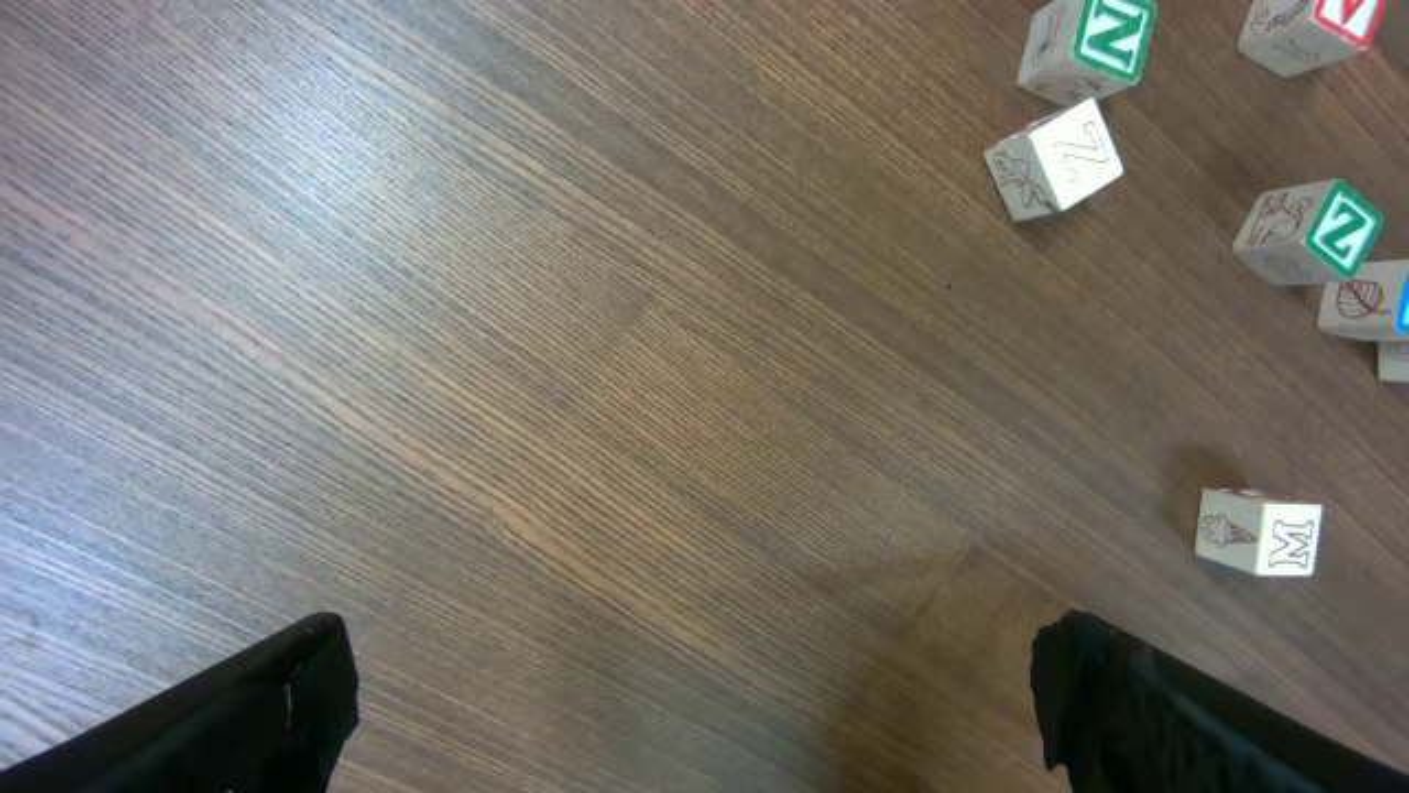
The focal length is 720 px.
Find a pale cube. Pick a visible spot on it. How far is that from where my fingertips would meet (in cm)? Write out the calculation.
Where the fingertips would meet: pixel (699, 651), depth ~ 9.5 cm
Pale cube: pixel (1260, 527), depth ~ 28.4 cm
Forward = object depth - fingertip depth = 28.4 - 9.5 = 18.9 cm
Right of the fingertips ~ 22.3 cm
Down from the fingertips ~ 1.8 cm
Distance = sqrt(forward**2 + right**2 + down**2) = sqrt(18.9**2 + 22.3**2 + 1.8**2) = 29.3 cm
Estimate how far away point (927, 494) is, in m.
0.28
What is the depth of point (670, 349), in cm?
25.8
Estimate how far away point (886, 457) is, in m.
0.28
